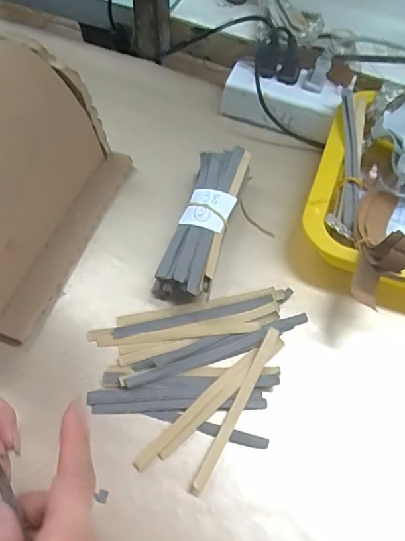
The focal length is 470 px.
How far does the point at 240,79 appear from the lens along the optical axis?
48.1cm

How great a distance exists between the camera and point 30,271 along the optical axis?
1.275ft

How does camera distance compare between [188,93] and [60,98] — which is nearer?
[60,98]

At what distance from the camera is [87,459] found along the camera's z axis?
8.59 inches

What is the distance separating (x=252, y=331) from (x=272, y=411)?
65mm

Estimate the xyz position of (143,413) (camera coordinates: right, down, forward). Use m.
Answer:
(-0.045, 0.110, 0.349)

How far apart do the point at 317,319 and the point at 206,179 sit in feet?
0.509

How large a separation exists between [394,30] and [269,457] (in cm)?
48.9

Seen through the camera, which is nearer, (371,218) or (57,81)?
(57,81)

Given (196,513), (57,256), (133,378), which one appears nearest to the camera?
(196,513)

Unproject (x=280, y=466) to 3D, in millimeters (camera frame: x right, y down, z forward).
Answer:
(57, 145, 337)

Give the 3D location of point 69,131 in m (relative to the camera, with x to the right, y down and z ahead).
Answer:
(-0.117, -0.120, 0.414)

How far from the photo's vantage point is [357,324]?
394 millimetres

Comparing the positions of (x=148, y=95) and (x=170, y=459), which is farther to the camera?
(x=148, y=95)

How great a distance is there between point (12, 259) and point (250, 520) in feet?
0.878

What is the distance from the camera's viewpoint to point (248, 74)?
48.1 cm

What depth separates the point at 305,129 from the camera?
0.483 metres

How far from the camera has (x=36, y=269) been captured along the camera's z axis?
0.393 metres

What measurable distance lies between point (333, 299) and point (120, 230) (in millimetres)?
198

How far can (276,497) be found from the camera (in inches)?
12.87

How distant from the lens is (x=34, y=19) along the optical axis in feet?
1.889

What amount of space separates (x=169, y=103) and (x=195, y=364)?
0.947ft

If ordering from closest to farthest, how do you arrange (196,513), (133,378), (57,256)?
1. (196,513)
2. (133,378)
3. (57,256)
